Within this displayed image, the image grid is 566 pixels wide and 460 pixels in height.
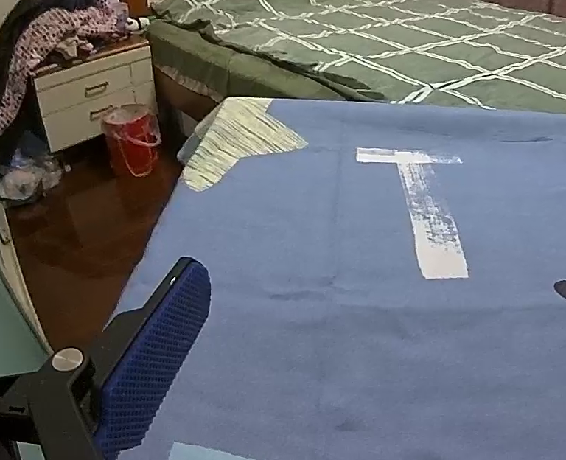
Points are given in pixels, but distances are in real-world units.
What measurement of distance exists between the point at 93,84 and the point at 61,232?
2.194 ft

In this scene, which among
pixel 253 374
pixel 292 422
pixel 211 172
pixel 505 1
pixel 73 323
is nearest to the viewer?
pixel 292 422

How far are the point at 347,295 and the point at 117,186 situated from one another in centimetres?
179.1

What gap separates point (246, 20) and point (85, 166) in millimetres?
1045

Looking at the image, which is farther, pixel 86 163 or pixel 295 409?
pixel 86 163

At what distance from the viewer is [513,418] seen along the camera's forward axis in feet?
0.801

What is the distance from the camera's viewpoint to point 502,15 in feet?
6.461

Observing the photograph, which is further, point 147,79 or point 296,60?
point 147,79

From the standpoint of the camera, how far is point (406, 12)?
78.19 inches

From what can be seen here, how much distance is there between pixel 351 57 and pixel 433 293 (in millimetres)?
1170

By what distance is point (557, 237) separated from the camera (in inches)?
14.50

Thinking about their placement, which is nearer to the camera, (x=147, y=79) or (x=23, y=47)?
(x=23, y=47)

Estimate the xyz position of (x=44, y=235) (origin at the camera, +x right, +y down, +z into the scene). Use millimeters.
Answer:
(-983, 68, 1681)

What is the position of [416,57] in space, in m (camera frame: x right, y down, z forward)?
(0.438, -0.572, 1.386)

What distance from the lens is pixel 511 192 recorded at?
1.417ft

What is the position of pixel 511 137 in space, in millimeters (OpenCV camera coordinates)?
(284, -111, 506)

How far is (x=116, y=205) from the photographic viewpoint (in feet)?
6.010

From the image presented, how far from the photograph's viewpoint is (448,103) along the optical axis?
102.6 cm

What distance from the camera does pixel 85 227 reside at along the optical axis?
67.58 inches

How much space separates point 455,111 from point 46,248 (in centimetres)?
160.6

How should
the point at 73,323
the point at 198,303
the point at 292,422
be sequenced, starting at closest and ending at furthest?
the point at 198,303
the point at 292,422
the point at 73,323

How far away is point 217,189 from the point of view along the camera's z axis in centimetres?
47.0

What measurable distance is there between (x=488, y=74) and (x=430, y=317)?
3.828 ft
